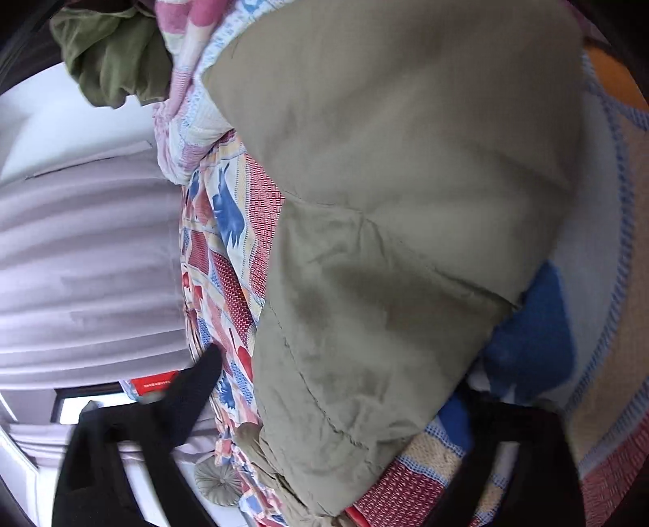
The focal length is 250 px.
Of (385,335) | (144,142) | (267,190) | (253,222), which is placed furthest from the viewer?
(144,142)

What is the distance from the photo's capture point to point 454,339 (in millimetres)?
76

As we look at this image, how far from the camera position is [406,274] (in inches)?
3.65

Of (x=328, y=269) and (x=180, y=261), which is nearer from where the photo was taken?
(x=328, y=269)

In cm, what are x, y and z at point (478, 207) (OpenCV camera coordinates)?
(4.7, -2.1, 6.1)

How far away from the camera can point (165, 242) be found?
89.4cm

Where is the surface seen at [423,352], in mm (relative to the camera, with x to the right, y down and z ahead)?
(39, 27, 83)

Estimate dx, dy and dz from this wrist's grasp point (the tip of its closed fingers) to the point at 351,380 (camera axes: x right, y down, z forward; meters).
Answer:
(0.015, 0.012, -0.019)

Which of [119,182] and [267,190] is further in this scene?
[119,182]

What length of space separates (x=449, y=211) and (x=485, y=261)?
0.064 feet

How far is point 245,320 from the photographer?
10.74 inches

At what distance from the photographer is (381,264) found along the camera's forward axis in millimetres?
101

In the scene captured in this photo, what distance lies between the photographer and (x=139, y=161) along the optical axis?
0.722 meters

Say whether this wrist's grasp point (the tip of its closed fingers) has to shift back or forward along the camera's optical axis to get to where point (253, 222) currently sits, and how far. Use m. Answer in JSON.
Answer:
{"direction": "forward", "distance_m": 0.116}

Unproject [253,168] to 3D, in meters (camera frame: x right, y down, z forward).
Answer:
(-0.062, -0.106, 0.220)

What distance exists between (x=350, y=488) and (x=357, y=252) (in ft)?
0.462

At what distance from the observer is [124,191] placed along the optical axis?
0.726 meters

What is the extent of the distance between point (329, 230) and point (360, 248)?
0.071 feet

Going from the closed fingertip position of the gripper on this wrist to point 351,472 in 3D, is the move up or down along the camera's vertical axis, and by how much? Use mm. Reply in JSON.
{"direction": "down", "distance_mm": 76}

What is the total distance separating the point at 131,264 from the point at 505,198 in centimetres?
110.1

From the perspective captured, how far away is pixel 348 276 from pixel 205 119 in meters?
0.220

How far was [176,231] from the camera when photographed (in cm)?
92.1

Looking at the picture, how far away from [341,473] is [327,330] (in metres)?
0.091

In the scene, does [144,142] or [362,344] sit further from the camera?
[144,142]

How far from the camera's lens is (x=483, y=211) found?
0.060m

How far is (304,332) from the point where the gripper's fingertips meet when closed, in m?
0.011

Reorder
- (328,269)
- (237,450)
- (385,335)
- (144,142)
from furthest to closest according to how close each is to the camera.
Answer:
(237,450), (144,142), (328,269), (385,335)
